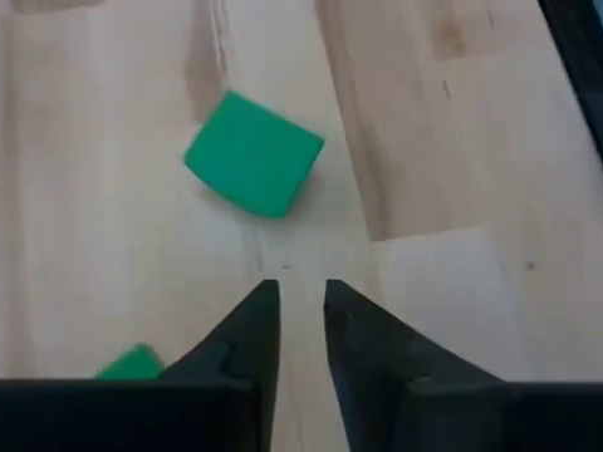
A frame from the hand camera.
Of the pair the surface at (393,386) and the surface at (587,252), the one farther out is the surface at (587,252).
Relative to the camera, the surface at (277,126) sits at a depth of 0.132 m.
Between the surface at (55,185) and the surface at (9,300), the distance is 0.043 m.
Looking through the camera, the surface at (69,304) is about 0.130 m away.
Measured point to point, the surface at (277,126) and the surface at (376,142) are 0.043 m apart.
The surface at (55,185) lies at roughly 0.140 m from the camera.
